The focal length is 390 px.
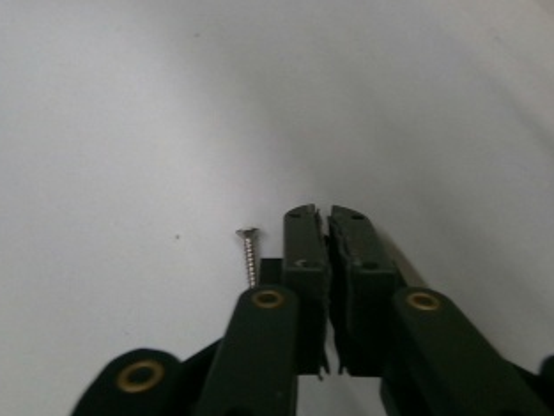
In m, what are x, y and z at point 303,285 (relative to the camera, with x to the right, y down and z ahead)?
(0.005, 0.015, 0.074)

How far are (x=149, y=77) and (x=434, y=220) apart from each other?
4.15 inches

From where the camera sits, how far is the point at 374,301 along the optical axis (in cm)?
7.2

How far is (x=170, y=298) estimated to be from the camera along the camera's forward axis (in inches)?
4.41

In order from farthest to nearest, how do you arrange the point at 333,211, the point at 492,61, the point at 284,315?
the point at 492,61
the point at 333,211
the point at 284,315

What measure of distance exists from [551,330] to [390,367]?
64 mm

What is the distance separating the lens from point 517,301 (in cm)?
10.6

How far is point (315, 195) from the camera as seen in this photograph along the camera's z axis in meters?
0.118

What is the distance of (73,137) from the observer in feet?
0.422

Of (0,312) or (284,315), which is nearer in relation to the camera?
(284,315)

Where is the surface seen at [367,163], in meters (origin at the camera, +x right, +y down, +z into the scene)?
(0.028, -0.014, 0.120)

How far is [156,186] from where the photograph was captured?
122 mm

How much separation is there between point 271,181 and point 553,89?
9.8 cm

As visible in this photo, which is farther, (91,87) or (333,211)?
(91,87)

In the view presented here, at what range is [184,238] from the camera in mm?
117

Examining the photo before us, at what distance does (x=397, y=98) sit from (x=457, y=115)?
20mm

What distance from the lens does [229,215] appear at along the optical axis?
11.8 cm

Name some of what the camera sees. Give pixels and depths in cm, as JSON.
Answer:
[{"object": "small silver screw", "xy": [248, 254], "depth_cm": 11.4}]
